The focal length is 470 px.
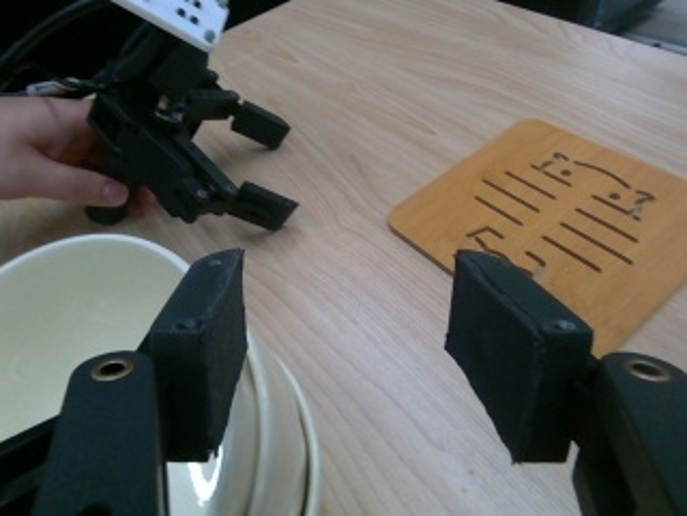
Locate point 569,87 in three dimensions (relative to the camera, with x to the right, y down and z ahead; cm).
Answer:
(17.0, -12.8, 36.2)

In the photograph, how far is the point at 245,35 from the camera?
1.637ft

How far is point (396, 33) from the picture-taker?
45.4 centimetres

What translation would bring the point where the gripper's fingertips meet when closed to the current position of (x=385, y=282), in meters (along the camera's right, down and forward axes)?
(0.023, 0.008, 0.155)

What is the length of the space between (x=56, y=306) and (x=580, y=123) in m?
0.336

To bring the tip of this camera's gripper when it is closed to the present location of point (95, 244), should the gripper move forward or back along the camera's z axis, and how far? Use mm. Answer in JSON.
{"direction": "forward", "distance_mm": 25}

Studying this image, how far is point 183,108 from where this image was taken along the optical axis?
273 millimetres

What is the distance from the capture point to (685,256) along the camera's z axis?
0.251 meters

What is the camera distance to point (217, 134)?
15.10 inches

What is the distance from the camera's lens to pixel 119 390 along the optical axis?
0.199 ft

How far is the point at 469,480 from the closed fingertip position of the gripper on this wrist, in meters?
0.132

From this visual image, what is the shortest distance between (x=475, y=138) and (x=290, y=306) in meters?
0.181

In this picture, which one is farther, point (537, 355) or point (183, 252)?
point (183, 252)

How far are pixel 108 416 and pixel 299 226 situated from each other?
0.825ft

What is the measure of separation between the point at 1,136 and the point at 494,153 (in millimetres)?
305

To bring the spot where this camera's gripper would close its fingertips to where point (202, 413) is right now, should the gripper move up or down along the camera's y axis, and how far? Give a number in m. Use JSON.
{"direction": "down", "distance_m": 0.018}

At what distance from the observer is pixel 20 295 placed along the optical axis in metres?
0.144

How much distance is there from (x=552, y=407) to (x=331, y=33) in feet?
1.550

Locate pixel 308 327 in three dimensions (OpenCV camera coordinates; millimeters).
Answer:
(-20, 38, 255)

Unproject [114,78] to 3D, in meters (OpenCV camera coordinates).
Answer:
(-0.124, -0.098, 0.244)

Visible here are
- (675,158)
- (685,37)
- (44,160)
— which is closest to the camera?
(44,160)

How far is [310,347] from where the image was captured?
0.247 meters

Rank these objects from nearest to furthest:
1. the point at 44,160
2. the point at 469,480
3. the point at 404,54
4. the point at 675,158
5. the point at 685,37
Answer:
the point at 469,480, the point at 44,160, the point at 675,158, the point at 404,54, the point at 685,37

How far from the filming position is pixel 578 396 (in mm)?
74

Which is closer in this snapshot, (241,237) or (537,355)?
(537,355)

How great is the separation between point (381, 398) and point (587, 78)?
29.8 centimetres

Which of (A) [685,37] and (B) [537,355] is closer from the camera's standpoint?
(B) [537,355]
